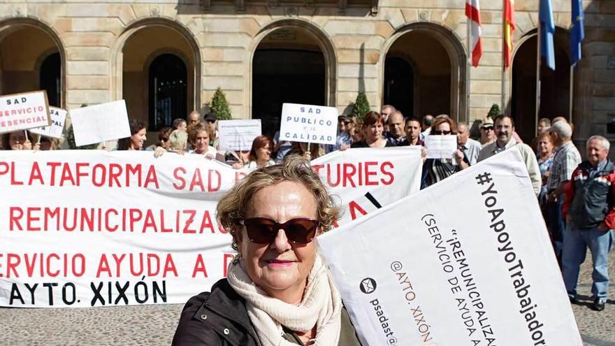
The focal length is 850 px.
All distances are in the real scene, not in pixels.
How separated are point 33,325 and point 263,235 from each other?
5544 millimetres

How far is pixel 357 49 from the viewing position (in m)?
20.5

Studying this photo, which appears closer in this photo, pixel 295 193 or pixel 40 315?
pixel 295 193

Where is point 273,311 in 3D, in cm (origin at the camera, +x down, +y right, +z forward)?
(38, -9, 234)

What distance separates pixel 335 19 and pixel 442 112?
17.9 feet

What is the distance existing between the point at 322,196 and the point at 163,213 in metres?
5.88

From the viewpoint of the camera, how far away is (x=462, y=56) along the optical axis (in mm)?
20672

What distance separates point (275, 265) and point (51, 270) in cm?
611

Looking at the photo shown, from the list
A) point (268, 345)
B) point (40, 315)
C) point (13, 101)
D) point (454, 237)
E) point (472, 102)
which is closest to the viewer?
point (268, 345)

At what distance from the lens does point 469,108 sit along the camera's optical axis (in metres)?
20.6

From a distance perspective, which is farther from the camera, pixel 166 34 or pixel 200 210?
pixel 166 34

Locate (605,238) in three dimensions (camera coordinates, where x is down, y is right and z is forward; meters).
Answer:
(0.65, 2.97, 8.49)

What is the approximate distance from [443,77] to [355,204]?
54.9 feet

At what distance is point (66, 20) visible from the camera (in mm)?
20281

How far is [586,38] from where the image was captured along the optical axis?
21062mm

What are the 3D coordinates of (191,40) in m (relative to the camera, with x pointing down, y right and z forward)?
(-3.17, -2.79, 20.45)

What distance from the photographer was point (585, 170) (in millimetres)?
8516

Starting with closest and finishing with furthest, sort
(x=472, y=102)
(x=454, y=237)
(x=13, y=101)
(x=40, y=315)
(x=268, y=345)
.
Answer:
(x=268, y=345), (x=454, y=237), (x=40, y=315), (x=13, y=101), (x=472, y=102)

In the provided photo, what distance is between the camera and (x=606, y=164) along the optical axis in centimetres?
843

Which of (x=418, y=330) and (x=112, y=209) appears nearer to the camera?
(x=418, y=330)

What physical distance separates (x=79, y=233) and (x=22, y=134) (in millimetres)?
2128

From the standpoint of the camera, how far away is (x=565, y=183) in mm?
9234

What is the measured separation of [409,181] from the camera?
336 inches
